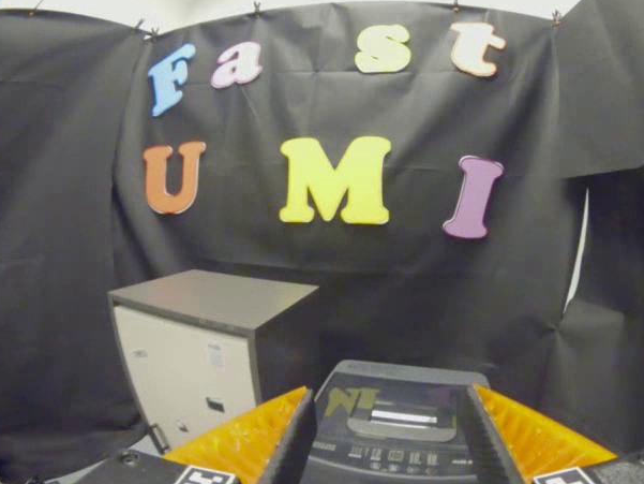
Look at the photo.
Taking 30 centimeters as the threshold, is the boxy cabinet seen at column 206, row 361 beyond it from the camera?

Yes

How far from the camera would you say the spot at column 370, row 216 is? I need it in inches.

Depth: 41.3 inches.

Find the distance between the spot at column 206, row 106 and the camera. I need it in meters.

Roughly 1.205 meters.

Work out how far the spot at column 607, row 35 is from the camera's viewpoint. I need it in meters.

It's roughly 0.454 meters from the lens.

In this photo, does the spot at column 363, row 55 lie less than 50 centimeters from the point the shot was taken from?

No

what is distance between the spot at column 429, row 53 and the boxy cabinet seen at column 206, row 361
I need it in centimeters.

approx 114.7 centimeters

